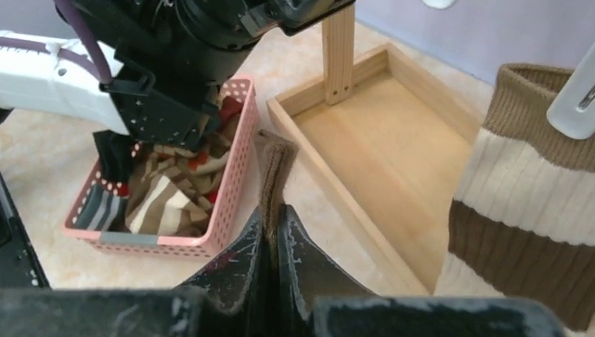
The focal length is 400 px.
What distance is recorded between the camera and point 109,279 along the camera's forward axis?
54.9cm

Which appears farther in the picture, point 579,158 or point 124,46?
point 124,46

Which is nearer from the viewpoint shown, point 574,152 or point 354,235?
point 574,152

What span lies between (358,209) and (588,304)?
0.311 metres

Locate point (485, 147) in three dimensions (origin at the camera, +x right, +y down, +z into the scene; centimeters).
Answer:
(8.1, -0.9, 17.5)

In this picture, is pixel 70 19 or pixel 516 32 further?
pixel 516 32

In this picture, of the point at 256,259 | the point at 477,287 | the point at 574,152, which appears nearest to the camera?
the point at 256,259

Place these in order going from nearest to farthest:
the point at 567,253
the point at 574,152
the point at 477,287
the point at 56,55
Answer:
the point at 574,152 → the point at 567,253 → the point at 477,287 → the point at 56,55

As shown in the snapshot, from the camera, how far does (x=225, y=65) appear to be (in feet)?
0.835

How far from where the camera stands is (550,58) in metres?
0.575

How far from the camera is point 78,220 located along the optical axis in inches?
20.68

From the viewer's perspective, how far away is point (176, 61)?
0.846 feet

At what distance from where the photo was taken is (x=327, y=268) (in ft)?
0.289

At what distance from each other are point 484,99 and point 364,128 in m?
0.201

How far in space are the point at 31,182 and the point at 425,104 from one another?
680 millimetres

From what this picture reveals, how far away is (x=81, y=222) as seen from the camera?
0.525m

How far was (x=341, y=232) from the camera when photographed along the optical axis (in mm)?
541

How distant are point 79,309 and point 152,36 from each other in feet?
0.783

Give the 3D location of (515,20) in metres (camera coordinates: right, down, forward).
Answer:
(0.318, -0.216, 0.583)

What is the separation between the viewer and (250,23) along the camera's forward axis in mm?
166

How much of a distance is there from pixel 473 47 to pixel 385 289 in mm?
433

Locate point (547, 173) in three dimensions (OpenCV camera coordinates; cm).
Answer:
(9.9, 0.2, 16.0)

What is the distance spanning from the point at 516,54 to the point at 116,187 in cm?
63.4
